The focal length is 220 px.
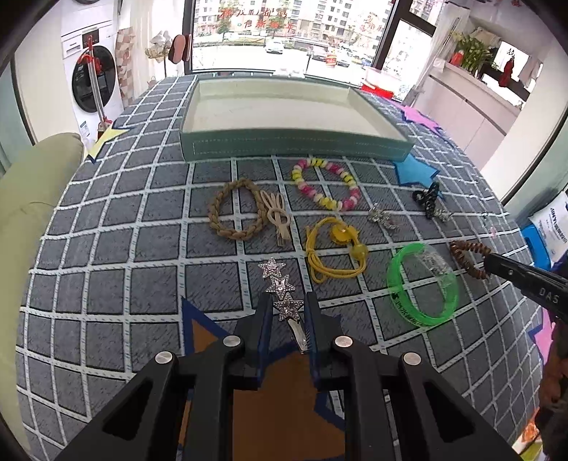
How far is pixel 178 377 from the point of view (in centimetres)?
5.6

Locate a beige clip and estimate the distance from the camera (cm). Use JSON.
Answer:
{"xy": [277, 217], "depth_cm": 17.6}

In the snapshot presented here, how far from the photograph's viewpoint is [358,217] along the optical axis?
195mm

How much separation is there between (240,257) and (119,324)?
101mm

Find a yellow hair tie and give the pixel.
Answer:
(333, 255)

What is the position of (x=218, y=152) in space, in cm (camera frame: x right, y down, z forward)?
(-6.6, -7.9, 20.9)

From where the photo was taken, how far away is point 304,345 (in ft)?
0.403

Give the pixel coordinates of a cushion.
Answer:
(29, 197)

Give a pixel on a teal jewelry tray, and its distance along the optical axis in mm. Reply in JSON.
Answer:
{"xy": [286, 148], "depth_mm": 225}

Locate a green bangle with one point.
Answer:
[424,287]

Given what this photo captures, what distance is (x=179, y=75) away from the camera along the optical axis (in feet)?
4.644

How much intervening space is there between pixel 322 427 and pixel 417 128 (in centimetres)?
53.5

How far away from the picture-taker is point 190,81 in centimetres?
36.6

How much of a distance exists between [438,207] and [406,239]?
0.100 metres

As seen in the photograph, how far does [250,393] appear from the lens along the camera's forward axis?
4.02 inches

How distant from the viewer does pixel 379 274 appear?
16.3 cm

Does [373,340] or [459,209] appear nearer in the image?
[373,340]

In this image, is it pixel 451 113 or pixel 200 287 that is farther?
pixel 451 113

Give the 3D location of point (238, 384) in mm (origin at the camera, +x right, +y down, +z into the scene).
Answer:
(-15, 51, 60)

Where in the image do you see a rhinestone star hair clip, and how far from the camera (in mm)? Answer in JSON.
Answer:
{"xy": [281, 284], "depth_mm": 144}

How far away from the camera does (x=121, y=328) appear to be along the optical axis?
10.8 cm

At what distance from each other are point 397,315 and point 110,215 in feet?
0.837

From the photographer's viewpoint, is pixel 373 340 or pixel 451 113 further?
pixel 451 113
